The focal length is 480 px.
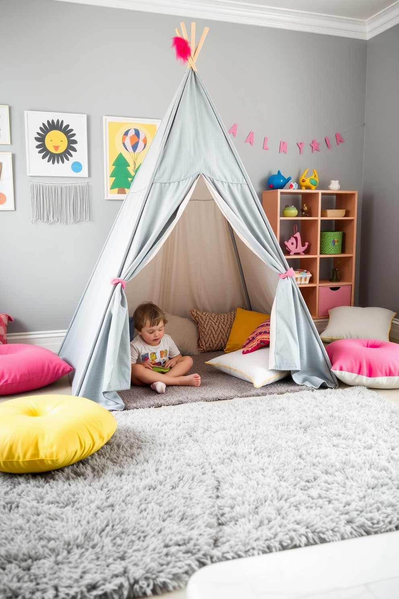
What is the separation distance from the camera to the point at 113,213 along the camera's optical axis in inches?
151

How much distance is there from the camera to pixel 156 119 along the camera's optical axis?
383cm

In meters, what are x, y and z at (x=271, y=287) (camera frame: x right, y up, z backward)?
(0.48, 0.08, -3.26)

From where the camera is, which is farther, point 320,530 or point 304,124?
point 304,124

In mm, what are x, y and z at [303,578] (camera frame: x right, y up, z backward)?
(255, -682, -1183)

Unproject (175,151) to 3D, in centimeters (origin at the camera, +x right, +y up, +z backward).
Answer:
(-14, 84, -276)

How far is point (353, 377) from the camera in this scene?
2.89 metres

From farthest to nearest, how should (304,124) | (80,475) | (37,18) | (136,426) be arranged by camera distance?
1. (304,124)
2. (37,18)
3. (136,426)
4. (80,475)

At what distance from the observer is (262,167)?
4148 millimetres

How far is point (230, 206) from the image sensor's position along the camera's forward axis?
2.85 meters

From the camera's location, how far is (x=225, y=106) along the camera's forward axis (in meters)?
4.00

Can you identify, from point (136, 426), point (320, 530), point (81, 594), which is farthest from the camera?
point (136, 426)

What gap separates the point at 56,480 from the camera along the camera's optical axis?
6.02 feet

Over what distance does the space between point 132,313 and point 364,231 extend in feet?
7.80

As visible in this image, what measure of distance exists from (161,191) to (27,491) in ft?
5.54

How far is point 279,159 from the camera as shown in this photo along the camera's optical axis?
4.19m

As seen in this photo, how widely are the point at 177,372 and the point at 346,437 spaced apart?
1.14 metres

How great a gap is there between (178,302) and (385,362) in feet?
5.17

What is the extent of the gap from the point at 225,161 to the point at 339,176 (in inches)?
76.6

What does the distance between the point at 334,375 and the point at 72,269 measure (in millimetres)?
2144

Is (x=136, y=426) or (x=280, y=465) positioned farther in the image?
(x=136, y=426)

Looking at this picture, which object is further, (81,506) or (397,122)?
(397,122)

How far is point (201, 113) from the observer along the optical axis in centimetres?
281
